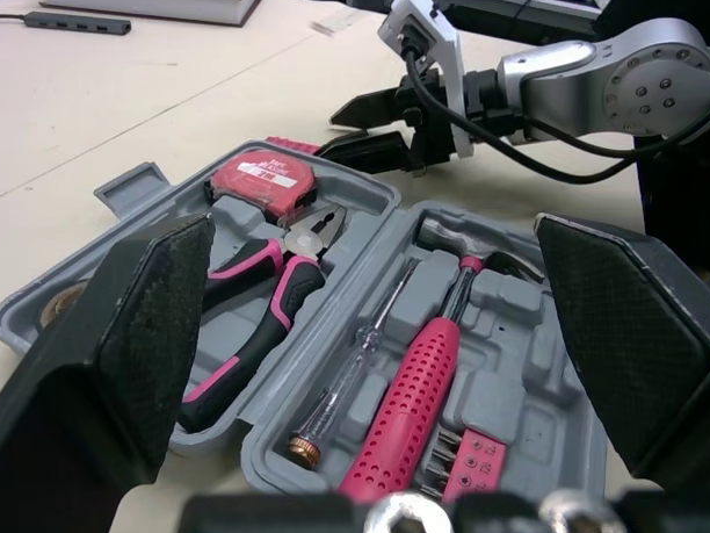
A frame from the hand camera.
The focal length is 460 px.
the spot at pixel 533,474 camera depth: 0.17m
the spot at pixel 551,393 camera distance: 0.20m
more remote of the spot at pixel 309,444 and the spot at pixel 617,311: The spot at pixel 309,444
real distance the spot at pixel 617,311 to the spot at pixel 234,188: 0.24m
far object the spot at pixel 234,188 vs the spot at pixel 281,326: The spot at pixel 234,188
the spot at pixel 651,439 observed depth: 0.06m
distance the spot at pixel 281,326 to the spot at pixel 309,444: 0.06m
